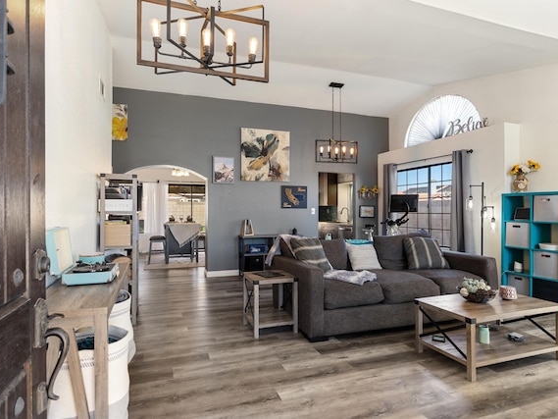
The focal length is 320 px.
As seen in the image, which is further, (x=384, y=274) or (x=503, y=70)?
(x=503, y=70)

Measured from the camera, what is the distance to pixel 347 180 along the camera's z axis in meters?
9.22

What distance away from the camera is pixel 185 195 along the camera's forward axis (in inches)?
411

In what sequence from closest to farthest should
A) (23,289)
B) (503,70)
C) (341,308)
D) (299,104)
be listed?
(23,289), (341,308), (503,70), (299,104)

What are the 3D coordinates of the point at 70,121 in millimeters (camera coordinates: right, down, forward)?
(-1684, -710, 2542)

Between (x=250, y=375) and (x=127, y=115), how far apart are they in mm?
5069

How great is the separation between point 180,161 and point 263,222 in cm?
200

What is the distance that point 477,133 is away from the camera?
5.32 m

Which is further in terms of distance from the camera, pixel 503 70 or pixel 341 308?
pixel 503 70

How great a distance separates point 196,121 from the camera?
616 cm

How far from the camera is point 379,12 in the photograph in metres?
3.62

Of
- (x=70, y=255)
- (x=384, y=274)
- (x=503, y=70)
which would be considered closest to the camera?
(x=70, y=255)

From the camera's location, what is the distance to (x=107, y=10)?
3805 millimetres

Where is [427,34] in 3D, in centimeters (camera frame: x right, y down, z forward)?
(184, -218, 411)

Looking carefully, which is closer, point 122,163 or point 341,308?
point 341,308

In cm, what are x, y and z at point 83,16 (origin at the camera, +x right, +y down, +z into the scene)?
(-186, -184, 301)

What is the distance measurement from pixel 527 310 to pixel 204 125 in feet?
18.1

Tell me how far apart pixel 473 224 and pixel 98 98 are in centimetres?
570

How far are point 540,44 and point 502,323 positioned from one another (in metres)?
3.40

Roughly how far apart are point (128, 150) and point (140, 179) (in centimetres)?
449

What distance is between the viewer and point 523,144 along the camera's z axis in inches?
196

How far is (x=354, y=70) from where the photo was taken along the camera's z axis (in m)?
5.47

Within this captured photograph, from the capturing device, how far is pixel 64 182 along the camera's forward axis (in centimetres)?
237
